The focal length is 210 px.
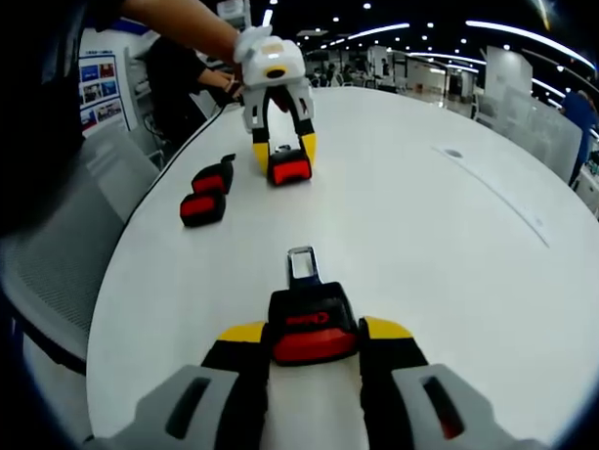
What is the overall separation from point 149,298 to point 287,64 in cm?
29.0

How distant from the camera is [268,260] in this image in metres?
0.17

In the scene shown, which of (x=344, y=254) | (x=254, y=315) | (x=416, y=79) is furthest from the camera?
(x=416, y=79)

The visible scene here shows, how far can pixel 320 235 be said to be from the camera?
190 millimetres

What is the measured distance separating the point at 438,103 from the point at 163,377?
243.83 inches

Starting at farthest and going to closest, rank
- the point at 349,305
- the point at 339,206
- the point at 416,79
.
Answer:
the point at 416,79
the point at 339,206
the point at 349,305

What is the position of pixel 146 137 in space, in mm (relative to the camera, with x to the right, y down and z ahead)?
(-1481, -847, 1442)

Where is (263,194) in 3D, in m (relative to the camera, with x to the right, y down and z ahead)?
(-0.045, -0.039, 0.255)

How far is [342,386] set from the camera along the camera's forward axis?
9.3 cm

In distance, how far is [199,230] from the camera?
0.717 ft

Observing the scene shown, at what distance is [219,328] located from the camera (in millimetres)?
131

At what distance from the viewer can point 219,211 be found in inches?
8.58

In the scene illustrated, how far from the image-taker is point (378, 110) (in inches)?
24.30

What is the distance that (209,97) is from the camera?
1.13 metres

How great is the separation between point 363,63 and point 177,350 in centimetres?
654.7

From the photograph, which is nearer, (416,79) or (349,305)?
(349,305)

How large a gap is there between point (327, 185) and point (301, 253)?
0.376 feet

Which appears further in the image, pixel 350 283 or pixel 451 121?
pixel 451 121

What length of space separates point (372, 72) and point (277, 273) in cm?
627.3

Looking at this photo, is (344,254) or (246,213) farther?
(246,213)

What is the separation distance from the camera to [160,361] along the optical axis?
0.352 feet

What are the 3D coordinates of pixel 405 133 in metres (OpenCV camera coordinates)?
(0.242, -0.215, 0.402)
